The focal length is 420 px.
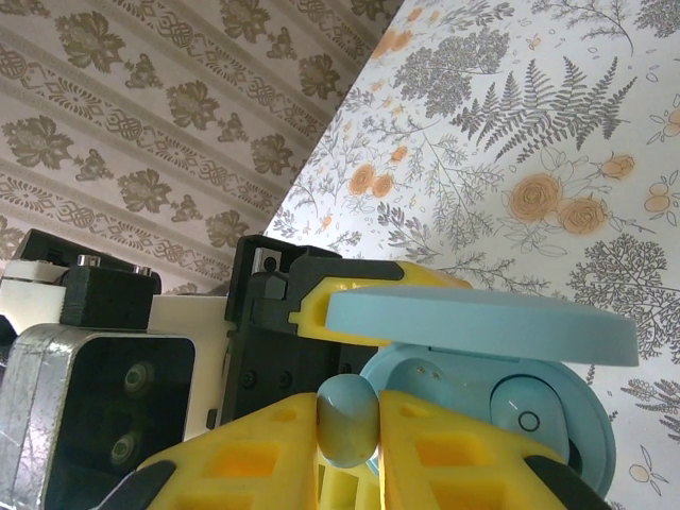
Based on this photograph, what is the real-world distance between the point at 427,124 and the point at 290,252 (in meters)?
0.326

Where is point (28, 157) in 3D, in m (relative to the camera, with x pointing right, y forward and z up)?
(-0.394, 0.513, 0.121)

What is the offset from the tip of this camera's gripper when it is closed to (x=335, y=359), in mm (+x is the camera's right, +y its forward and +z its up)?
(-4, 75, -7)

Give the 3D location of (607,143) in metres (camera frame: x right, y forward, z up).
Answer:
(0.187, 0.291, 0.078)

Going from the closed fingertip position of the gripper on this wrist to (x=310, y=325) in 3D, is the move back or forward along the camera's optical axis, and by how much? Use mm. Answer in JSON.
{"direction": "forward", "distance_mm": 34}

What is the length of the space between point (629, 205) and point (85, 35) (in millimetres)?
592

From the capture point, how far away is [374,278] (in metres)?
0.122

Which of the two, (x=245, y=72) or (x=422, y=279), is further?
(x=245, y=72)

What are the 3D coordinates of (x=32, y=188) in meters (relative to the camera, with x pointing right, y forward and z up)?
(-0.400, 0.528, 0.085)

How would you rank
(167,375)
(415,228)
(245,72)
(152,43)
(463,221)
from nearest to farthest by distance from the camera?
(167,375), (463,221), (415,228), (152,43), (245,72)

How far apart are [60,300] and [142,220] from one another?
54.6 cm

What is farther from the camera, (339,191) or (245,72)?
(245,72)

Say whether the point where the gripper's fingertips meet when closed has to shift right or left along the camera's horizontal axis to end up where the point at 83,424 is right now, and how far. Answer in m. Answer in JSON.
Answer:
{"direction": "left", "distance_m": 0.060}

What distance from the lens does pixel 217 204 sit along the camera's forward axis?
652 mm

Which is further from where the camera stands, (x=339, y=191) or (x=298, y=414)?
(x=339, y=191)

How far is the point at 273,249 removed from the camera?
0.162 m

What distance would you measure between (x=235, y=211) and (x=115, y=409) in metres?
0.592

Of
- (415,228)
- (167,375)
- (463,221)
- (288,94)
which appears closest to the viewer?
(167,375)

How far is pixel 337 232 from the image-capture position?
486 mm

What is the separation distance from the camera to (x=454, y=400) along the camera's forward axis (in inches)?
3.83

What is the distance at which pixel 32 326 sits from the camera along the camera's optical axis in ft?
0.343

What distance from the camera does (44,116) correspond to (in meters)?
0.504

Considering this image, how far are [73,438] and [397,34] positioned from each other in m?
0.585

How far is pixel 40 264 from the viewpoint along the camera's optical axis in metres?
0.118

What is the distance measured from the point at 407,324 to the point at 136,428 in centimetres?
8.0

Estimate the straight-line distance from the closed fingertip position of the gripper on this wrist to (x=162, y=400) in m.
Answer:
0.055

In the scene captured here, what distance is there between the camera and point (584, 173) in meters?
0.295
